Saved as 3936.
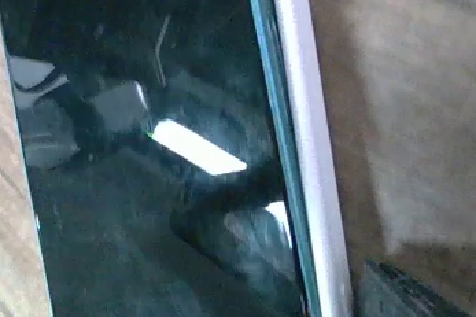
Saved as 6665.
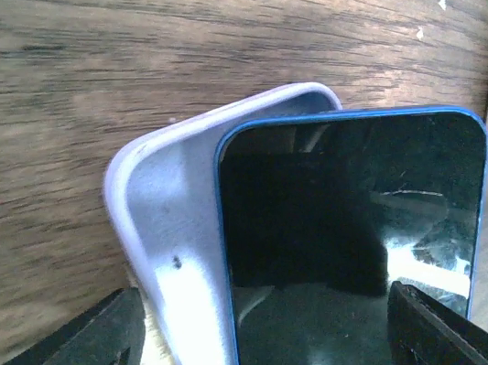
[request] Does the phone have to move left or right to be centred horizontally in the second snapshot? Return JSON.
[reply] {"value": "left"}
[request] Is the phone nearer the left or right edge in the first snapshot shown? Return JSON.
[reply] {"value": "left"}
